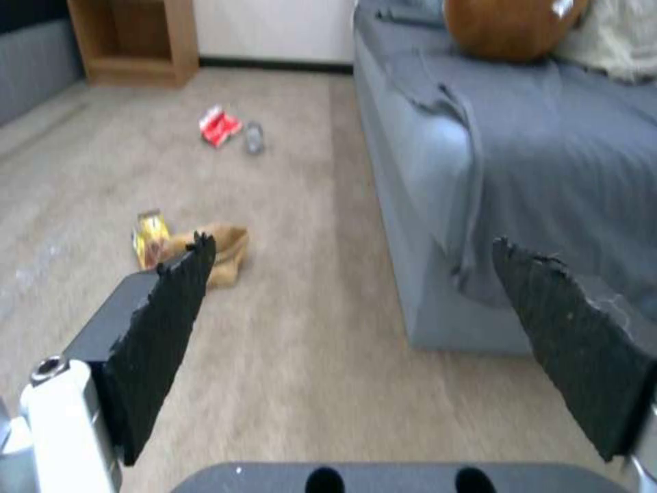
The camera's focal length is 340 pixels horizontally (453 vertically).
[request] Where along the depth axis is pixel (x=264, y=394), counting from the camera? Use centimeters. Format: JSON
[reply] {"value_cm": 50.8}
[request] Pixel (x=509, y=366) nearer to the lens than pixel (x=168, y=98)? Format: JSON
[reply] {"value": true}
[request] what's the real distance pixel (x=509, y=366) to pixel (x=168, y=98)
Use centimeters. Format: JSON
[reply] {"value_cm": 145.9}
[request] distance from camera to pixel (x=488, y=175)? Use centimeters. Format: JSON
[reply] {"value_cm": 37.8}
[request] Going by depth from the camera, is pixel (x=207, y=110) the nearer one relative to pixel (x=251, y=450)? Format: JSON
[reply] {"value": false}
